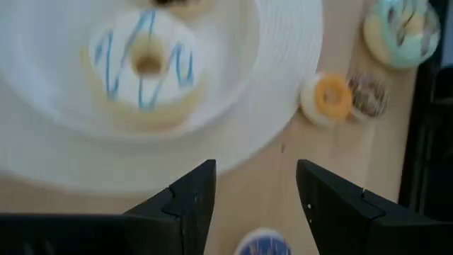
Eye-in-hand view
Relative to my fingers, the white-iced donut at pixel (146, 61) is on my left.
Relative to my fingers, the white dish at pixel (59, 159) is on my left.
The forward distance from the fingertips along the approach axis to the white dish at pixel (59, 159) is 4.2 cm.
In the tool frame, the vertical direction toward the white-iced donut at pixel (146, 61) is up.
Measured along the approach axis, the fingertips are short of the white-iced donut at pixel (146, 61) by 7.0 cm.
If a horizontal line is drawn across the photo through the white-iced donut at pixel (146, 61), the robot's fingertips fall below it.
